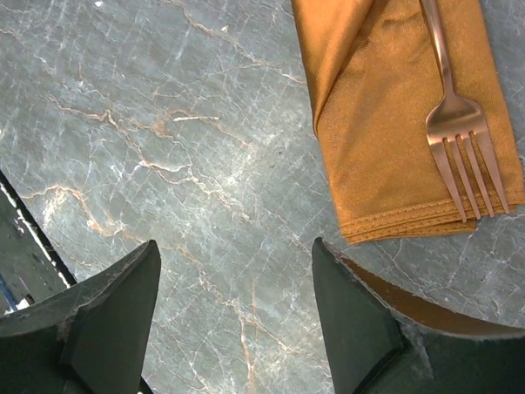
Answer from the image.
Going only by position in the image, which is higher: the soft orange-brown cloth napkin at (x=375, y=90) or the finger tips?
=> the soft orange-brown cloth napkin at (x=375, y=90)
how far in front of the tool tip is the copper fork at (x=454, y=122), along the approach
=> 2.6 inches
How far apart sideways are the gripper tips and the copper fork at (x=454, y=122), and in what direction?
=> right: 4.2 inches
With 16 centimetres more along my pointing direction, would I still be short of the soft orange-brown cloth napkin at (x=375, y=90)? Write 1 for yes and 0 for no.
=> 0
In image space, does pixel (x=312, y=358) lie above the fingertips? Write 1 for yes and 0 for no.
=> 0
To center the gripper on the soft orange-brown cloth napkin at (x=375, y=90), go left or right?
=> right
